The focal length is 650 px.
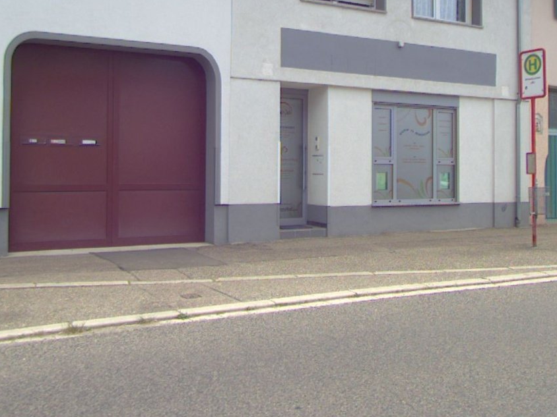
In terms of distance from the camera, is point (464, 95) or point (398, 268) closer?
point (398, 268)

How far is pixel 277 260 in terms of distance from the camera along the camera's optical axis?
28.4ft

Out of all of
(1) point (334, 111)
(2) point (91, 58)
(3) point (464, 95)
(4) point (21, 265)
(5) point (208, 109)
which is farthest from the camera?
(3) point (464, 95)

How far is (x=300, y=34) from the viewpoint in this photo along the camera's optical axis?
11.0 m

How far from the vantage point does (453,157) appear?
13.1 metres

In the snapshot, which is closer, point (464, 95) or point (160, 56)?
point (160, 56)

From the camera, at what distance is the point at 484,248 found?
9984mm

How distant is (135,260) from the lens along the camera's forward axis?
834 centimetres

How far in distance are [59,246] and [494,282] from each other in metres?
5.96

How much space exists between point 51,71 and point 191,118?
231 centimetres

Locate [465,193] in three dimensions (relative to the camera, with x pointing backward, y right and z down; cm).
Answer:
(-1333, 375, -31)

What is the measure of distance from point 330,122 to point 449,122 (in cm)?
291

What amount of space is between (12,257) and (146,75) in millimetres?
3399

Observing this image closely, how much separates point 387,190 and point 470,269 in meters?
3.97

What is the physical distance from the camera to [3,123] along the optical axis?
8.90 metres

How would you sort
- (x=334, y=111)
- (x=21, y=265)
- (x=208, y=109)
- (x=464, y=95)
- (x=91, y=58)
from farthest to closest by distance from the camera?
(x=464, y=95), (x=334, y=111), (x=208, y=109), (x=91, y=58), (x=21, y=265)

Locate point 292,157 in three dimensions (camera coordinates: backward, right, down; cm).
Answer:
(-1199, 25, -92)

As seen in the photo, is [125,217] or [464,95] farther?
[464,95]

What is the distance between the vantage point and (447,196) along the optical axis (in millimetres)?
13171

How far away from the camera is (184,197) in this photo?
10483 millimetres

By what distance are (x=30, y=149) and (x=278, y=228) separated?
4.23 meters

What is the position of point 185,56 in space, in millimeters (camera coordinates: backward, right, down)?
(-10318, -1529, -2369)

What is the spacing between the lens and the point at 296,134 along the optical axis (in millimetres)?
11887
